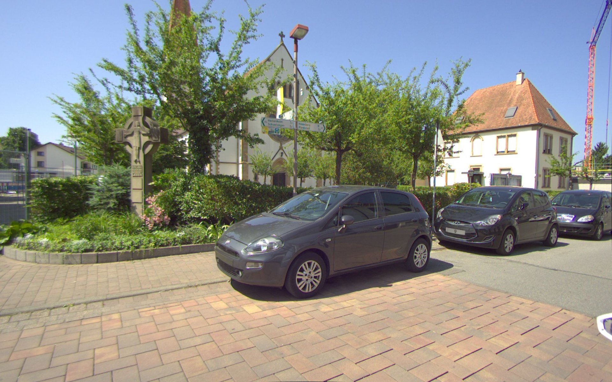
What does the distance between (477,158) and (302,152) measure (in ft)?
66.7

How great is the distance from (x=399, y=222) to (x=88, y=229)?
574 centimetres

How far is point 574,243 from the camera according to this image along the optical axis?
359 inches

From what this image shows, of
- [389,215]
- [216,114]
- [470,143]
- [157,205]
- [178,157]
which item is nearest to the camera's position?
[389,215]

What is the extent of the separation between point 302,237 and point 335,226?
0.62 m

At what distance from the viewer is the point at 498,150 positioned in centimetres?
3439

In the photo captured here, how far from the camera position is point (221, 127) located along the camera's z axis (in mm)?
7308

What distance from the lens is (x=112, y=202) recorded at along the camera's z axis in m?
7.58

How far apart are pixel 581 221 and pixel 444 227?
6.26m

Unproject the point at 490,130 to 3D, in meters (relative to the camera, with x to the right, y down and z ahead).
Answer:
(20.27, -6.78, 34.92)

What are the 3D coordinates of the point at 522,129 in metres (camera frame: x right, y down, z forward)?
(22.03, -6.36, 32.20)

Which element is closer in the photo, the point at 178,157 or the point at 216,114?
the point at 216,114

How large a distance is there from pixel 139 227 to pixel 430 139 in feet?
30.8

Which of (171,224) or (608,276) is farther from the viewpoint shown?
(171,224)

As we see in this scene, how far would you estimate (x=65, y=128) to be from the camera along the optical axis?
40.8ft

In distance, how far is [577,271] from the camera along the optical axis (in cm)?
584

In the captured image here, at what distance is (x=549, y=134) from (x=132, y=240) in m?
40.7

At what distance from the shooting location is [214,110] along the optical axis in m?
6.31

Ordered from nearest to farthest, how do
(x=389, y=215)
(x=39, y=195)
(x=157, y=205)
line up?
(x=389, y=215) < (x=157, y=205) < (x=39, y=195)

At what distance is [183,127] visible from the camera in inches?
292

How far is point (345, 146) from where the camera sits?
9336 mm

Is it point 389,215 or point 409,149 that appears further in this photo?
point 409,149

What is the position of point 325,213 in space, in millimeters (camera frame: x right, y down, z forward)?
(251, 285, 4553)
